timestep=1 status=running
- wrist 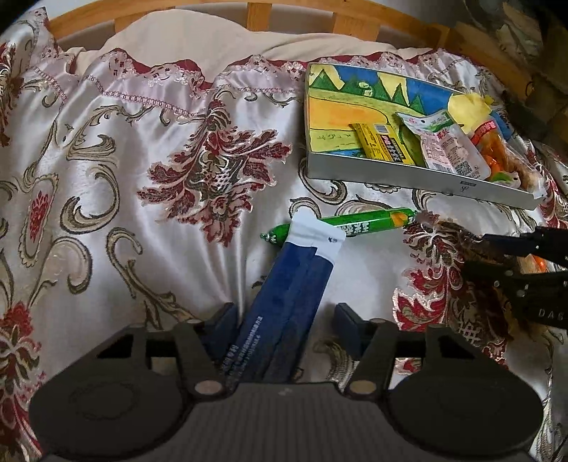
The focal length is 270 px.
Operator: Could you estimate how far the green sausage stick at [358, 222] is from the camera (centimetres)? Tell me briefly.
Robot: I'd say 21.6 centimeters.
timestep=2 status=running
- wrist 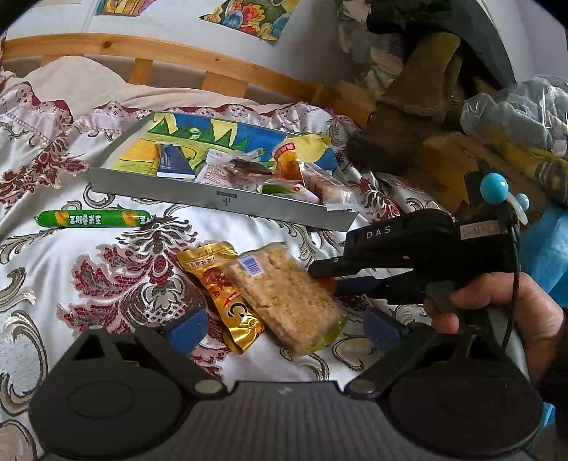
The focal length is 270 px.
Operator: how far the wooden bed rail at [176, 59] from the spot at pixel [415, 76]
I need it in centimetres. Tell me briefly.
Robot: Roughly 52.1 centimeters in a straight line.
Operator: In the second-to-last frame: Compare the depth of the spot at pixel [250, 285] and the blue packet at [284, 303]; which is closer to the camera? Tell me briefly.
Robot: The nearer one is the blue packet at [284, 303].
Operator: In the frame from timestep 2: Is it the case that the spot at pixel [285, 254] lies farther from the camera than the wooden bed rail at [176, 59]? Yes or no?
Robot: no
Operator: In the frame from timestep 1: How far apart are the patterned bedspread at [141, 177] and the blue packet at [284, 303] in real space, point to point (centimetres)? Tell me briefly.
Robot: Just about 17.9 centimeters.
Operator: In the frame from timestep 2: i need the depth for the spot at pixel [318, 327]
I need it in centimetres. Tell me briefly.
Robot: That's 20.9 centimeters.
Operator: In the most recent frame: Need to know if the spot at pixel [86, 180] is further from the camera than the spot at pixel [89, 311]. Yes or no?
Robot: yes
